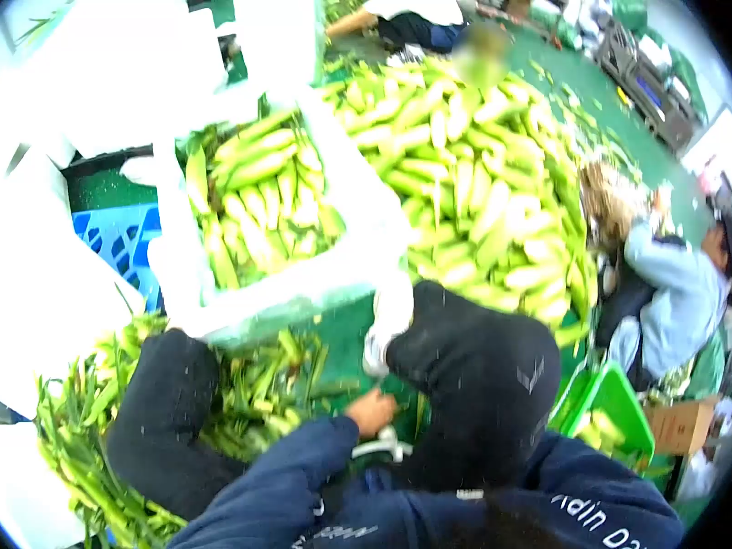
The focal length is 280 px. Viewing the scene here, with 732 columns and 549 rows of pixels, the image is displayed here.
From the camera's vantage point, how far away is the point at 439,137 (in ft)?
2.439

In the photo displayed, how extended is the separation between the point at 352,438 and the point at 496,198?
2.164ft

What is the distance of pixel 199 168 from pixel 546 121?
1.112 m

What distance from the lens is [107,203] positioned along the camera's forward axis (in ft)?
2.558

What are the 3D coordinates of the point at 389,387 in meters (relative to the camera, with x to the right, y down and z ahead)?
(0.066, 0.304, 0.716)

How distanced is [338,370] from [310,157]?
1.879 ft

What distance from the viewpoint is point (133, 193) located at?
786 mm

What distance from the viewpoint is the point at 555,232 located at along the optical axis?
757mm

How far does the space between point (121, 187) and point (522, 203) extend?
146.3 cm

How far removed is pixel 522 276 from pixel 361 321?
45.9 cm

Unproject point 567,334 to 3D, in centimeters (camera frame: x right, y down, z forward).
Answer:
(75.0, 22.3, 82.6)

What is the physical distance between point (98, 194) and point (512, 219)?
5.199 feet

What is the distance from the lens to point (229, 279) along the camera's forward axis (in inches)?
24.36

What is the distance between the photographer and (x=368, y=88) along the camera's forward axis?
102.5cm

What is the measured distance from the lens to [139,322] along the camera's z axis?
511 millimetres

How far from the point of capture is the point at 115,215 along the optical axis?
0.618m

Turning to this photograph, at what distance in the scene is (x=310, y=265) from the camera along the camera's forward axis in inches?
27.82

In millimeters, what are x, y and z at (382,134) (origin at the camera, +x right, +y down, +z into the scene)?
(57, -441, 813)
